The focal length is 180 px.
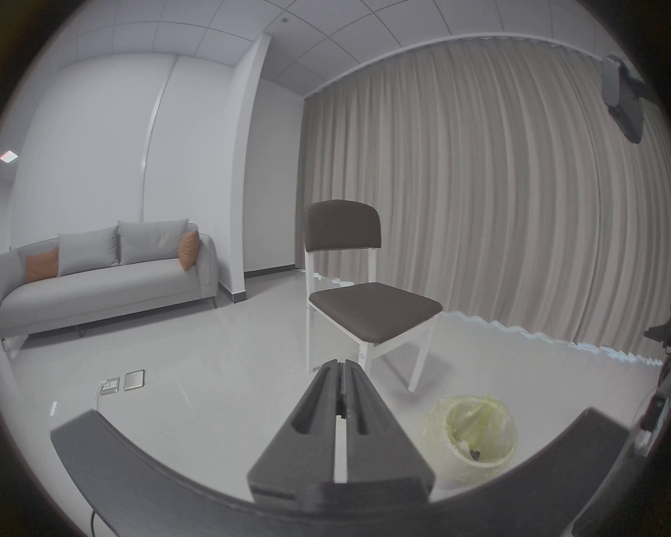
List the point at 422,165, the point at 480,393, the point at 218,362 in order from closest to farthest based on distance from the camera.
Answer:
the point at 480,393, the point at 218,362, the point at 422,165

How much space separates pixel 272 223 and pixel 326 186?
3.040 feet

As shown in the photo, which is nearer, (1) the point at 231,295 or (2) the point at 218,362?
(2) the point at 218,362

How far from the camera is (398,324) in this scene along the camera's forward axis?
18.20 inches

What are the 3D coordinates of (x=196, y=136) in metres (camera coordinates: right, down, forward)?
(-1.610, -1.541, 1.436)

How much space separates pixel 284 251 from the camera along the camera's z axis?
2700 mm

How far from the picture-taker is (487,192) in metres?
1.116

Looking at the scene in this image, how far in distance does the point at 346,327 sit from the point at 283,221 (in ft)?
7.945

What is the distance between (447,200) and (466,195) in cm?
17.4

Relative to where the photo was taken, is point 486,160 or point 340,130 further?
point 340,130

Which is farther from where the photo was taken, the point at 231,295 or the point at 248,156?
the point at 248,156

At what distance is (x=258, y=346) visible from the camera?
38.44 inches

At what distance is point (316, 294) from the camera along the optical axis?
26.45 inches

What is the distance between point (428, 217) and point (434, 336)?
1046 mm

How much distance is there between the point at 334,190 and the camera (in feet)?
7.042

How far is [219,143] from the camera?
1377 mm

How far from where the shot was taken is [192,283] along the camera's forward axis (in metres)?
1.166

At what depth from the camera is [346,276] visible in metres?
2.239

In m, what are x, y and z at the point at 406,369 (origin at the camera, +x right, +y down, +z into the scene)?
(0.370, 0.521, 0.845)

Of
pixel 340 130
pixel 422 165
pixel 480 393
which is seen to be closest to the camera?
pixel 480 393

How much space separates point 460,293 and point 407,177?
1190 mm

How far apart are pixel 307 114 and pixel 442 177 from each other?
94.85 inches

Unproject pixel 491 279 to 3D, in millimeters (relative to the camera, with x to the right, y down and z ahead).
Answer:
(1263, 76, 1191)
